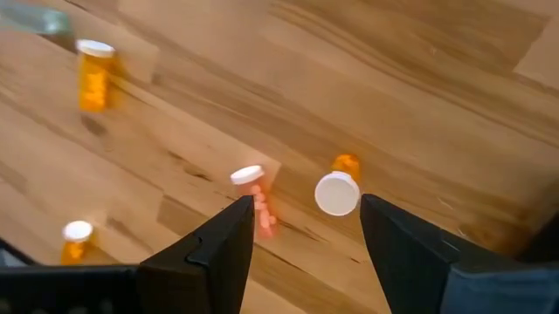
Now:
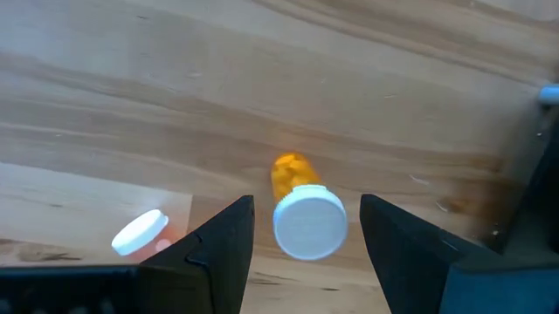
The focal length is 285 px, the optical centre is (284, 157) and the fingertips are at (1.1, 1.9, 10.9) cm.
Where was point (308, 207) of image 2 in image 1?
[337, 184]
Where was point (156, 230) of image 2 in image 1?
[255, 176]
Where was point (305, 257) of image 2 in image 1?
[332, 213]
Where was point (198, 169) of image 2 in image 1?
[289, 149]
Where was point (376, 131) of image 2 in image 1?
[418, 157]
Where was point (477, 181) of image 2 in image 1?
[500, 221]
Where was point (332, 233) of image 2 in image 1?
[346, 201]
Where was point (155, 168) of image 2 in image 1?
[264, 141]
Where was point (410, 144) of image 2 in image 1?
[443, 174]
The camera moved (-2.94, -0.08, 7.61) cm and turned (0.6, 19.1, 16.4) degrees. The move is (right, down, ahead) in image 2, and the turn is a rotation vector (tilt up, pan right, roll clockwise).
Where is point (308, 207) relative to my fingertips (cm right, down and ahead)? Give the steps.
Match in image 1: (337, 184)
Lens distortion: small
Without the rotation = (337, 184) rotated by (-0.6, -19.1, -16.4) degrees = (248, 184)
Shift in x = 248 - 308 = -60 px
Pixels from centre = 248 - 284 = -36 px
Depth = (focal length × move right - pixels from centre × move ahead) / shift = (285 × (-2.94) - (-36) × 7.61) / (-60) = (-837.9 - (-273.96)) / (-60) = -563.94 / (-60) = 9.4 cm
Right of the camera = (x - centre x) × depth / focal length = (308 - 284) × 9.4 / 285 = 0.8 cm
Down from the camera = (y - centre y) × depth / focal length = (207 - 157) × 9.4 / 285 = 1.6 cm
From the fingertips = (right, down, depth) - fingertips = (0.8, 1.6, 9.4) - (1.1, 1.9, 10.9) = (-0.3, -0.3, -1.5) cm
Between the fingers? yes
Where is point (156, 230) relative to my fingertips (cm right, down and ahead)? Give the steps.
Match in image 1: (255, 176)
Lens distortion: small
Without the rotation = (255, 176) rotated by (-0.6, -19.1, -16.4) degrees = (161, 203)
Shift in y = 203 - 230 = -27 px
Pixels from centre = 203 - 157 = 46 px
Depth = (focal length × move down - pixels from centre × move ahead) / shift = (285 × (-0.08) - 46 × 7.61) / (-27) = (-22.8 - 350.06) / (-27) = -372.86 / (-27) = 13.8 cm
Right of the camera = (x - centre x) × depth / focal length = (156 - 284) × 13.8 / 285 = -6.2 cm
Down from the camera = (y - centre y) × depth / focal length = (230 - 157) × 13.8 / 285 = 3.5 cm
From the fingertips = (right, down, depth) - fingertips = (-6.2, 3.5, 13.8) - (1.1, 1.9, 10.9) = (-7.3, 1.6, 2.9) cm
Between the fingers? no
